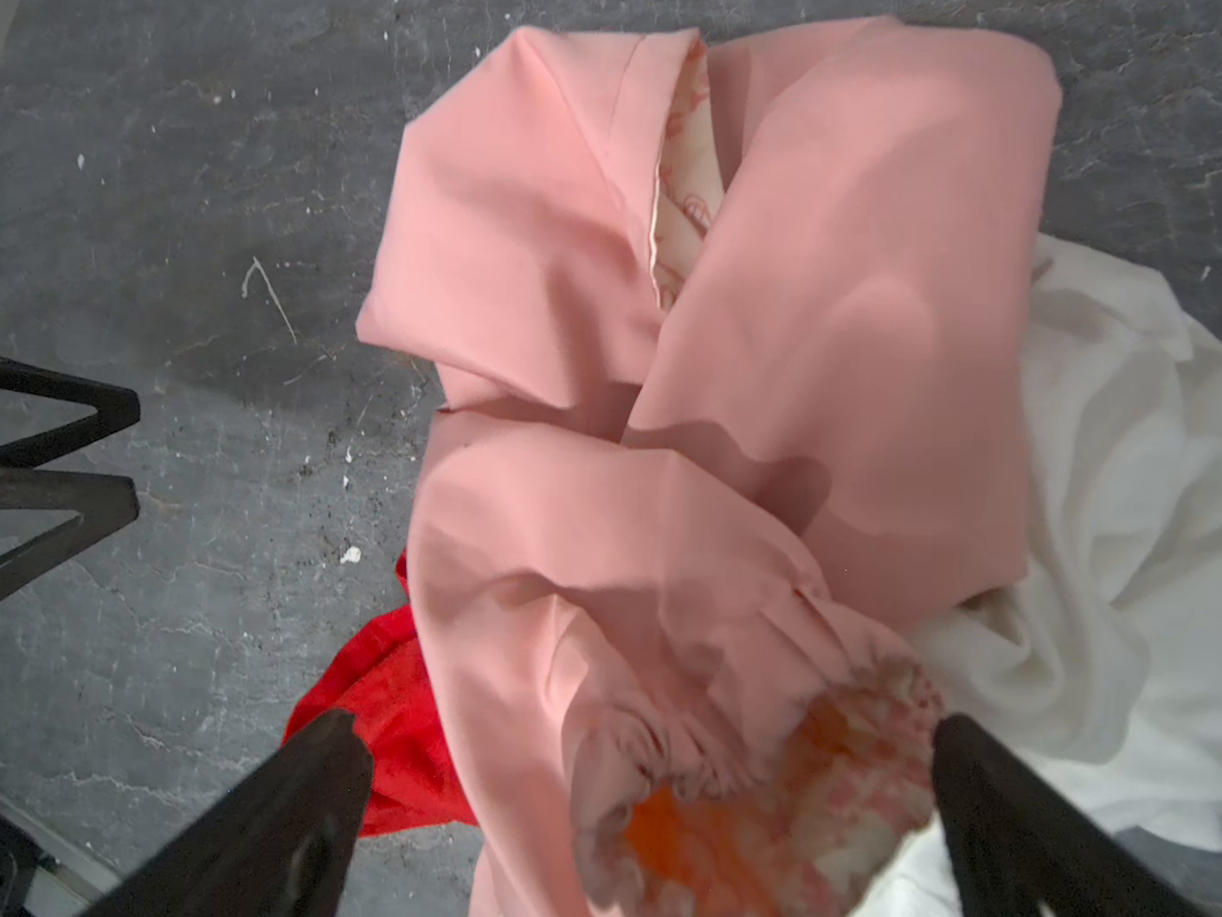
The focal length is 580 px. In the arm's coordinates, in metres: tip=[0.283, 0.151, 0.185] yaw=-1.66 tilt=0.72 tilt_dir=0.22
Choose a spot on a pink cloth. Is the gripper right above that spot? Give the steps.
Pink cloth: pixel (709, 494)
Where the gripper would land: (741, 612)
Offset right in the image ≈ 0.005 m (measured in the arm's xy plane; from this camera angle, the point appears left of the landing spot)
Offset up in the image ≈ 0.040 m
Image right, in the arm's axes = (cos(yaw), sin(yaw)) = (cos(-1.66), sin(-1.66)) = (-0.089, -0.996)
Image up, in the arm's axes = (-sin(yaw), cos(yaw)) = (0.996, -0.089)
Move = offset right × image right + offset up × image up = 0.005 × (-0.089, -0.996) + 0.040 × (0.996, -0.089) = (0.039, -0.009) m
Target = tip + move = (0.283, 0.151) + (0.039, -0.009) = (0.322, 0.142) m
Distance to move = √(0.039² + (-0.009)²) = 0.040 m
Lined up (within 0.02 m)? 0.040 ≥ 0.02, so no
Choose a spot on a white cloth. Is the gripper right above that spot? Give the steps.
White cloth: pixel (1129, 668)
Where the gripper would land: (741, 612)
Offset right in the image ≈ 0.095 m
Offset up in the image ≈ 0.003 m
Image right, in the arm's axes = (cos(yaw), sin(yaw)) = (cos(-1.66), sin(-1.66)) = (-0.089, -0.996)
Image up, in the arm's axes = (-sin(yaw), cos(yaw)) = (0.996, -0.089)
Move = offset right × image right + offset up × image up = 0.095 × (-0.089, -0.996) + 0.003 × (0.996, -0.089) = (-0.005, -0.095) m
Target = tip + move = (0.283, 0.151) + (-0.005, -0.095) = (0.278, 0.056) m
Distance to move = √((-0.005)² + (-0.095)²) = 0.095 m
Lined up (within 0.02 m)? 0.095 ≥ 0.02, so no
